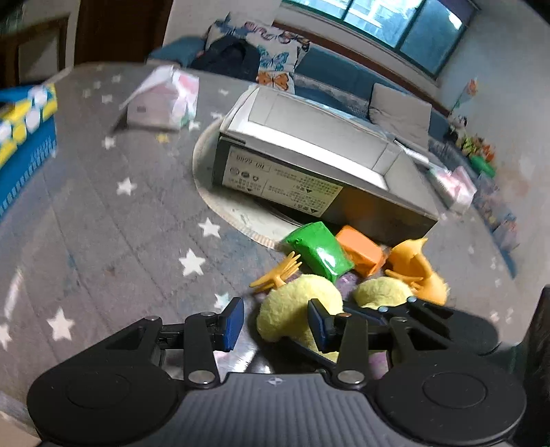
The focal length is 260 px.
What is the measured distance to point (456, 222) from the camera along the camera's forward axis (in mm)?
472

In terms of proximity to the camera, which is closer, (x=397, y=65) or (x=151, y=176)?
(x=151, y=176)

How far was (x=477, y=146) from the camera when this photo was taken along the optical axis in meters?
1.70

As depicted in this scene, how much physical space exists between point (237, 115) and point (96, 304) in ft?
0.81

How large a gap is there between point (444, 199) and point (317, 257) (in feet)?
1.50

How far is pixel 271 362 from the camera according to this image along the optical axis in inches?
7.27

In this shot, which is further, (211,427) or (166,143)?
(166,143)

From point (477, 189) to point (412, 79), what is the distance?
1.44 m

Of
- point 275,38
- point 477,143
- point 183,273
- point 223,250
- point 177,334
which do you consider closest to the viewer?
point 177,334

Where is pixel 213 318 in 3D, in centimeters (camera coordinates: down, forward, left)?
(3.2, 10.3, 2.7)

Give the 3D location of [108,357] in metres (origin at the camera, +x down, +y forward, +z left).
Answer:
(0.035, 0.060, 0.051)

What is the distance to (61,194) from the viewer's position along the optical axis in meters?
0.20

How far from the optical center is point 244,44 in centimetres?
106.5

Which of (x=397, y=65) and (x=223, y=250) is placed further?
(x=397, y=65)

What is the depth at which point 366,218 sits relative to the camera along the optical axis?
0.927 feet

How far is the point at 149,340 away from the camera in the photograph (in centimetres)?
7.4

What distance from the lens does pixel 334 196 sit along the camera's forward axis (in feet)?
0.85

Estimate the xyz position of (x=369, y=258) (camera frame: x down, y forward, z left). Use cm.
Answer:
(1.7, 25.7, -9.7)

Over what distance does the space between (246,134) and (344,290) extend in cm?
18.3

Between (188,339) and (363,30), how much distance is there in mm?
2878

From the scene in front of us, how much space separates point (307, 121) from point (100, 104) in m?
0.36

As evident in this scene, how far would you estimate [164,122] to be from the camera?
0.970ft

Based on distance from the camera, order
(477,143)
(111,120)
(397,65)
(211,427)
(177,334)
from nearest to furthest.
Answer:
(211,427), (177,334), (111,120), (477,143), (397,65)
